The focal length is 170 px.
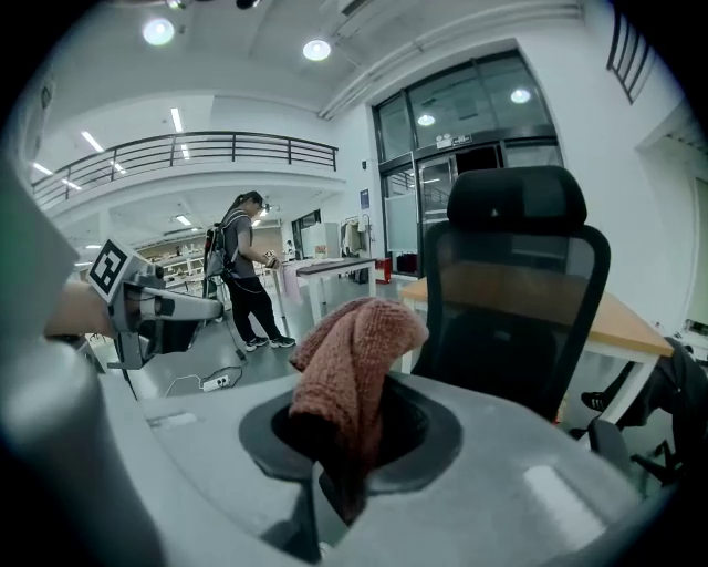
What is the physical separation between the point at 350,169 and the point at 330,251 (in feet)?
6.985

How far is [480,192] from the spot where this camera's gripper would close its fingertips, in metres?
0.500

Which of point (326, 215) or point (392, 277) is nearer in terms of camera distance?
point (392, 277)

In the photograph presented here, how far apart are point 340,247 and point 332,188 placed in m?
1.503

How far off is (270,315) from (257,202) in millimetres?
1065

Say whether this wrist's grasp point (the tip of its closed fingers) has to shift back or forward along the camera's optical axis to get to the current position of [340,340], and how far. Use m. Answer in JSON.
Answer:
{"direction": "back", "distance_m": 0.038}

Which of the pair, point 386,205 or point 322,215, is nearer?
point 386,205

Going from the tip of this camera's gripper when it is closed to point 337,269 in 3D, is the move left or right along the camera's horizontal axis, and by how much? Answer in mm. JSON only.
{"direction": "left", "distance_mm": 137}

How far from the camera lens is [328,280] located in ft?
13.450

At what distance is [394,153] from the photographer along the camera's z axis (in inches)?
118.55

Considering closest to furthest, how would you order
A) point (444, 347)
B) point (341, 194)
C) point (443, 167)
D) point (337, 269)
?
point (444, 347) → point (337, 269) → point (443, 167) → point (341, 194)

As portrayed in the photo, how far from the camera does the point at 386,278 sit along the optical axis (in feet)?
11.043

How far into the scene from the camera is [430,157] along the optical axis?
2455 millimetres

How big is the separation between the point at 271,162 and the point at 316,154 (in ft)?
3.879

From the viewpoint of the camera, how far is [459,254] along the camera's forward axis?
0.427 m

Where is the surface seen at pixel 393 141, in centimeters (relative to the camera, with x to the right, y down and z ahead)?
(82.5, -318.2, 293.0)

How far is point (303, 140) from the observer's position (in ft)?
10.183

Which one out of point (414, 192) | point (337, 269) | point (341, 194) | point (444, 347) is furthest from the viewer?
point (341, 194)

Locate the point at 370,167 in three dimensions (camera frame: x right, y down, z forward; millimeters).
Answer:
(315, -2573, 3161)

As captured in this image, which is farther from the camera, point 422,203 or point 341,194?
point 341,194

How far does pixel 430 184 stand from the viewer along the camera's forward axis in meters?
2.663

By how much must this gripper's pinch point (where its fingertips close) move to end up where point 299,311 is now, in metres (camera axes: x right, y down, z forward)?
(-0.816, 0.307, 2.270)

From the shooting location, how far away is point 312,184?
11.249ft

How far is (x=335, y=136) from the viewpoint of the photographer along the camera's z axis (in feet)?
11.817

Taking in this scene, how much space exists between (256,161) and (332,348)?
169.18 inches

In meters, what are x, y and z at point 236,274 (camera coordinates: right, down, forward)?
(-1.002, -0.111, 1.236)

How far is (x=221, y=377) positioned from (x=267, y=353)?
1.500ft
